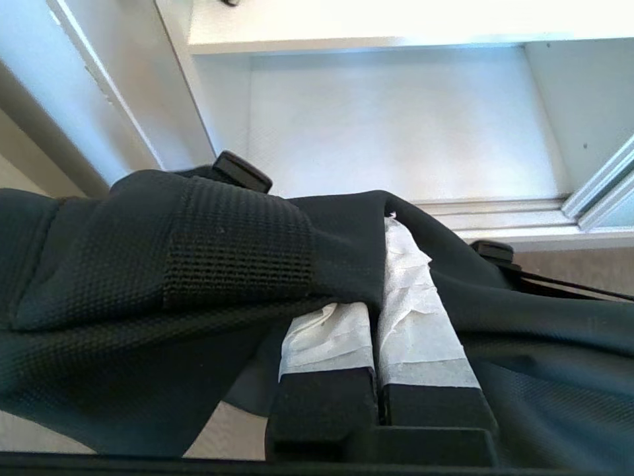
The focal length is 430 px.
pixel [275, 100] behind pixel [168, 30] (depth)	62 centimeters
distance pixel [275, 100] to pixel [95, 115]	71 centimeters
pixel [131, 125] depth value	52 centimeters
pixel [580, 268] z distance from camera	99 centimeters
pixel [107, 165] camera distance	58 centimeters
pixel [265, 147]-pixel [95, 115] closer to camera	Pixel [95, 115]
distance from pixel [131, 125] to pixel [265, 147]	58 centimeters
